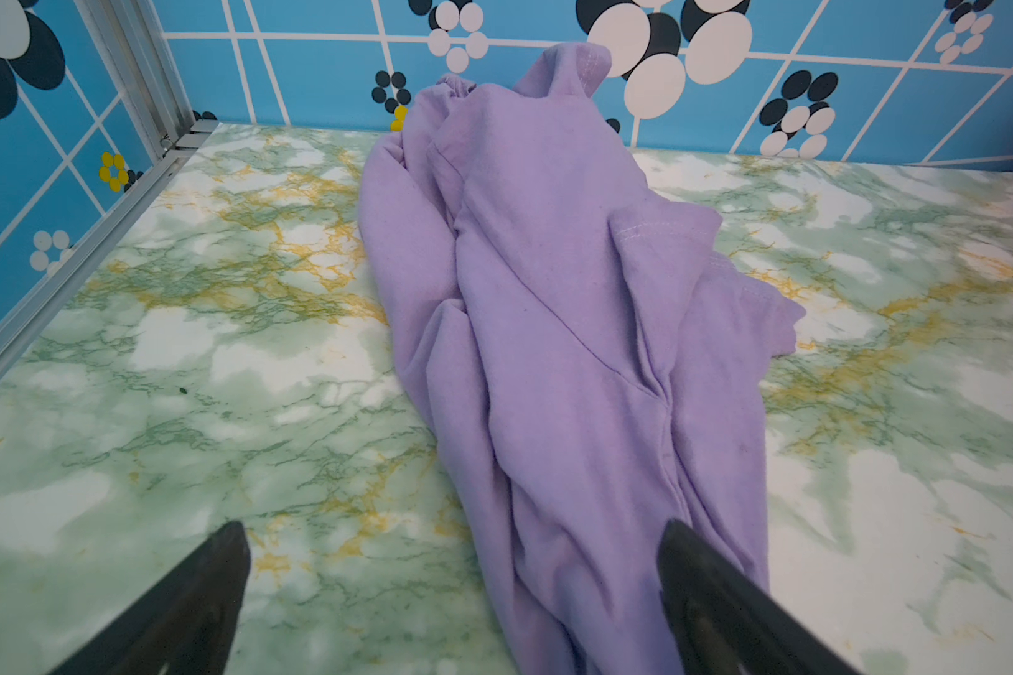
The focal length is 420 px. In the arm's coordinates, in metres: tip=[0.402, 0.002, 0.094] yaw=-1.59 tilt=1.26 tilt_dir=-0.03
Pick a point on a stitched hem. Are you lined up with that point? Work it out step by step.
Stitched hem: pixel (662, 230)
Spot straight below the gripper: (436, 627)
Error right in the image ≈ 0.115 m
Error up in the image ≈ 0.150 m
Image right, in the arm's axes = (cos(yaw), sin(yaw)) = (cos(-1.59), sin(-1.59)) = (-0.019, -1.000)
Image up, in the arm's axes = (-sin(yaw), cos(yaw)) = (1.000, -0.019)
Move = error right · image right + error up · image up = 0.115 · (-0.019, -1.000) + 0.150 · (1.000, -0.019) = (0.148, -0.118) m
Goal = tip + move = (0.402, 0.002) + (0.148, -0.118) = (0.550, -0.116) m
Length of the move = √(0.148² + (-0.118)²) = 0.189 m
Lined up (within 0.02 m)? 0.189 ≥ 0.02, so no
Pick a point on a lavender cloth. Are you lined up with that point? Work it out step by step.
Lavender cloth: pixel (572, 343)
Spot straight below the gripper: (436, 627)
Error right in the image ≈ 0.061 m
Error up in the image ≈ 0.095 m
Image right, in the arm's axes = (cos(yaw), sin(yaw)) = (cos(-1.59), sin(-1.59)) = (-0.019, -1.000)
Image up, in the arm's axes = (-sin(yaw), cos(yaw)) = (1.000, -0.019)
Move = error right · image right + error up · image up = 0.061 · (-0.019, -1.000) + 0.095 · (1.000, -0.019) = (0.094, -0.063) m
Goal = tip + move = (0.402, 0.002) + (0.094, -0.063) = (0.496, -0.061) m
Length of the move = √(0.094² + (-0.063)²) = 0.113 m
Lined up (within 0.02 m)? 0.113 ≥ 0.02, so no
